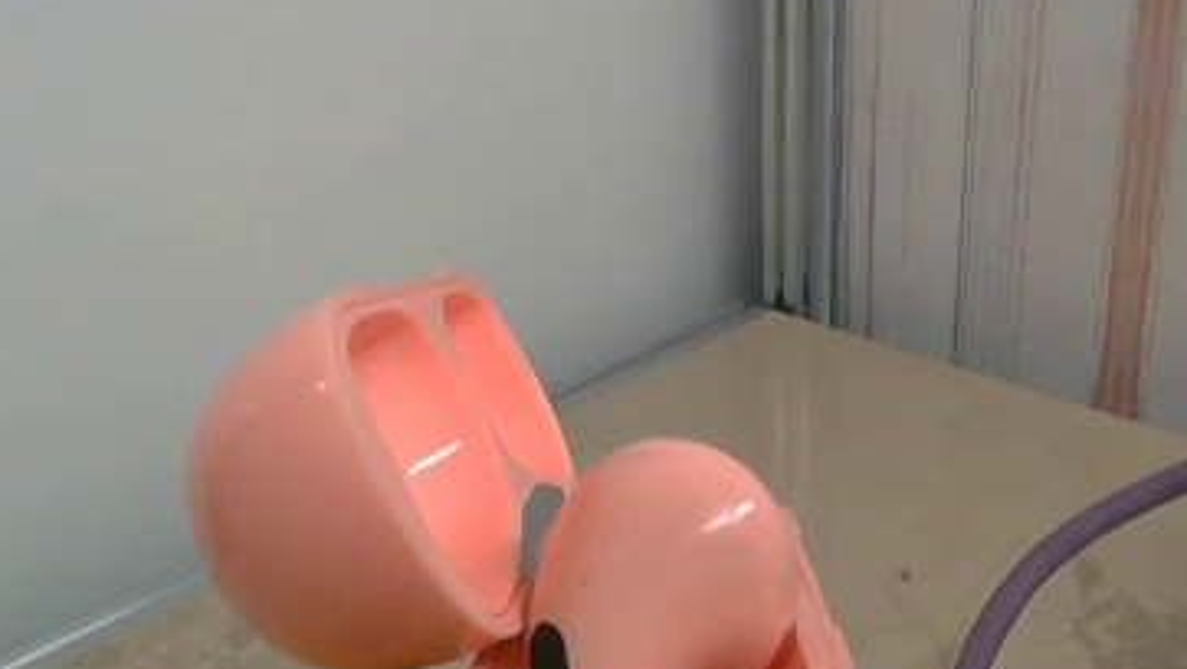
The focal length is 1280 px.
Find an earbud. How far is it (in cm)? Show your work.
Position in the image: (660, 608)
Opposite edges: (536, 575), (798, 575)
Apparent span = 798 - 536 = 262 px
Real span ~ 1.5 cm
Distance = focal length * real span / apparent span = 1280 * 1.5 / 262 = 7.3 cm
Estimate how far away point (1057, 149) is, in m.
0.812
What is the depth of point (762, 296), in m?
1.074
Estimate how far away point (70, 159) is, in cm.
62.5
